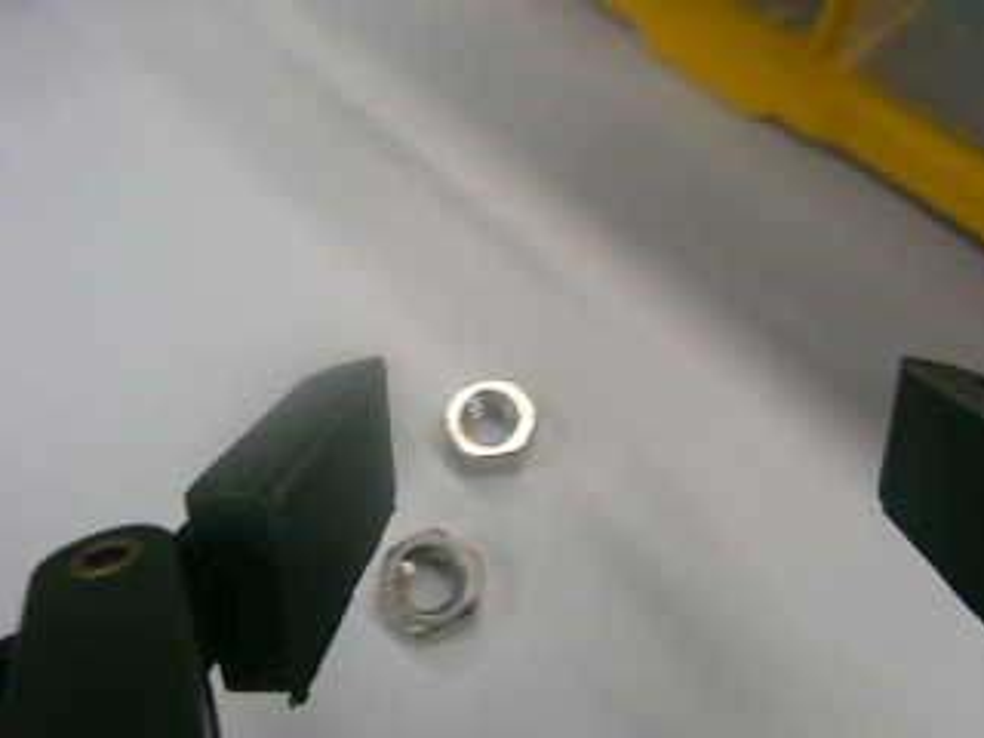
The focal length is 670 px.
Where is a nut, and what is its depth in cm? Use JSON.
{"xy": [438, 551], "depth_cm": 15.2}
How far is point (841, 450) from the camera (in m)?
0.176
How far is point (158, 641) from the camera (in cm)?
5.3
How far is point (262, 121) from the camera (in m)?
0.227
